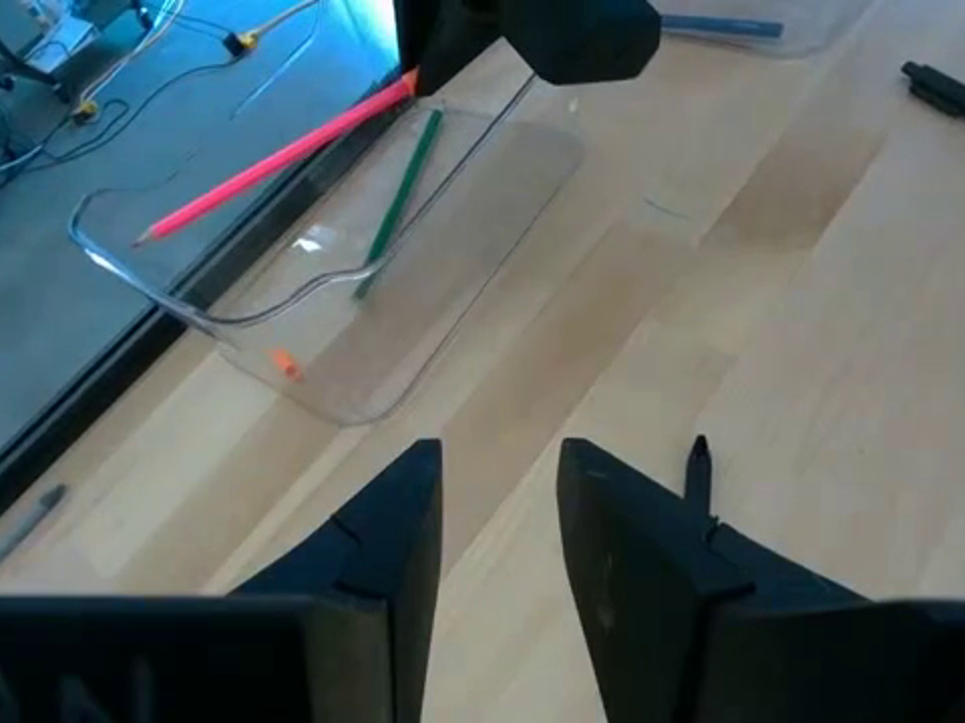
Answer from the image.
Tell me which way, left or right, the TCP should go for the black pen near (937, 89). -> right
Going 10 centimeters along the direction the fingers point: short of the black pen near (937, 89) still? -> yes
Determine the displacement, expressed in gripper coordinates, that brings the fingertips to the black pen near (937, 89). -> 24.4 centimeters right, 7.7 centimeters up and 26.3 centimeters forward
